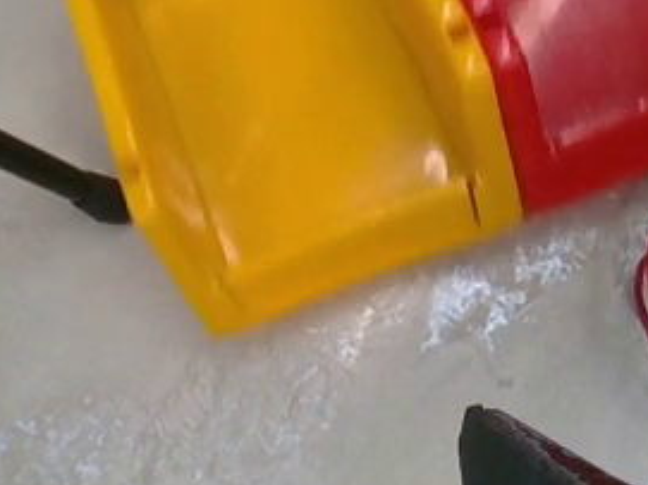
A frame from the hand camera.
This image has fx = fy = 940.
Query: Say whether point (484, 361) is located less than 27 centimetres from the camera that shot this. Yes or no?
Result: no
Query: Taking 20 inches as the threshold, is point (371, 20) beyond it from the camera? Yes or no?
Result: no
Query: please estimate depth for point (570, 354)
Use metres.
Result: I'd estimate 0.352 metres.
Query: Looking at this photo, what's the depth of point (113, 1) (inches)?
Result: Looks like 14.0 inches.
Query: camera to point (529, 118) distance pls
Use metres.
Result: I'd estimate 0.307 metres.
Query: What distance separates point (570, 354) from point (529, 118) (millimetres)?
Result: 96 millimetres
